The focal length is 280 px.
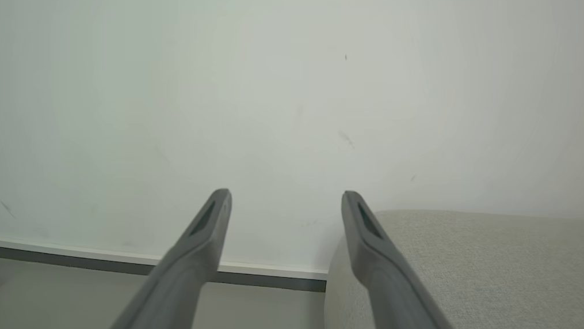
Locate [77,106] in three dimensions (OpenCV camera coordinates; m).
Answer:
(-0.483, -0.132, 0.619)

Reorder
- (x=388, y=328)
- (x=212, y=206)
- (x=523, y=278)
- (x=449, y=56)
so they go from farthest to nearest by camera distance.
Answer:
(x=449, y=56), (x=523, y=278), (x=212, y=206), (x=388, y=328)

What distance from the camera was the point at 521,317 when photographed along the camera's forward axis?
261 mm

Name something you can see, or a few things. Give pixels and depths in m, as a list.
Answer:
- sofa (497,273): 0.321 m

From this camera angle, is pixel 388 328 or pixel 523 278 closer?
pixel 388 328

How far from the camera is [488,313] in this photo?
272mm

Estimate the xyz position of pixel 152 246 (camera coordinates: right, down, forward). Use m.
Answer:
(-0.378, 0.220, 0.734)

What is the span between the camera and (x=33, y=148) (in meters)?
0.660

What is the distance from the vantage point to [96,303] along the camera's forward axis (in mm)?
664

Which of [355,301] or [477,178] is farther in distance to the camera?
[477,178]

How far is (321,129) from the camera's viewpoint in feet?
1.982

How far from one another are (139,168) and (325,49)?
1.641 ft

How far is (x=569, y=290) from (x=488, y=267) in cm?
8.0

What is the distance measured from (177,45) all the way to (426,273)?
591 millimetres

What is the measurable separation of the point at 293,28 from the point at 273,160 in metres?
0.269

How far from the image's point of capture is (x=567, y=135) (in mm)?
570

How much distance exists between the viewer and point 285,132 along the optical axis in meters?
0.611

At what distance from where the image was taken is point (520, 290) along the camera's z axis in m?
0.292
